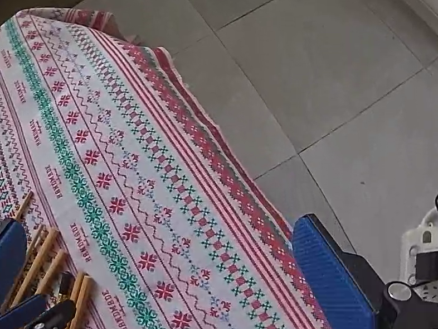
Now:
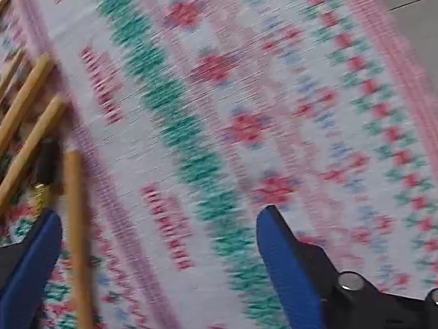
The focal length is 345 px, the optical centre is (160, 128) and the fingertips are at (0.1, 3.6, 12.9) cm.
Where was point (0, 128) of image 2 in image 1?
[32, 264]
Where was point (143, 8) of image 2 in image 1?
[99, 203]
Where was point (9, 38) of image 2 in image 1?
[34, 216]
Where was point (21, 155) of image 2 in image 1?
[44, 278]
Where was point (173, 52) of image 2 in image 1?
[114, 228]
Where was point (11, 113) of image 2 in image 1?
[38, 256]
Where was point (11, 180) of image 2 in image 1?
[39, 292]
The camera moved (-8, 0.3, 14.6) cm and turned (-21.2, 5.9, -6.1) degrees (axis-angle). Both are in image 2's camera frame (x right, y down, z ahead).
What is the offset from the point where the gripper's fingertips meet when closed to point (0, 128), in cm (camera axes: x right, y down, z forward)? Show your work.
Match in image 1: (32, 264)
Lens distortion: too large to triangulate
Depth by eye ≈ 16.0 cm
Right of the camera ≈ -8.1 cm
Down from the camera ≈ 0.0 cm
From the fingertips = (right, down, depth) - fingertips = (-8.1, 0.0, 16.0) - (0.1, 3.6, 12.9) = (-8.2, -3.6, 3.1) cm
If I closed now, would that point be between the fingertips? no
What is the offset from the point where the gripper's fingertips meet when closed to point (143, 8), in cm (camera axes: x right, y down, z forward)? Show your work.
Match in image 1: (99, 203)
Lens distortion: small
Without the rotation = (99, 203) rotated by (21.2, -5.9, 6.1) degrees = (61, 65)
Shift in x = 61 - 143 = -82 px
Pixels from centre = 61 - 160 = -99 px
Depth = (focal length · move right - pixels from centre · move ahead) / shift = (345 · (-8) - (-99) · 14.6) / (-82) = (-2760 - (-1445.4)) / (-82) = -1314.6 / (-82) = 16.0 cm
Right of the camera ≈ -0.8 cm
Down from the camera ≈ -5.8 cm
From the fingertips = (right, down, depth) - fingertips = (-0.8, -5.8, 16.0) - (0.1, 3.6, 12.9) = (-0.9, -9.4, 3.1) cm
If I closed now, would that point be between the fingertips? no
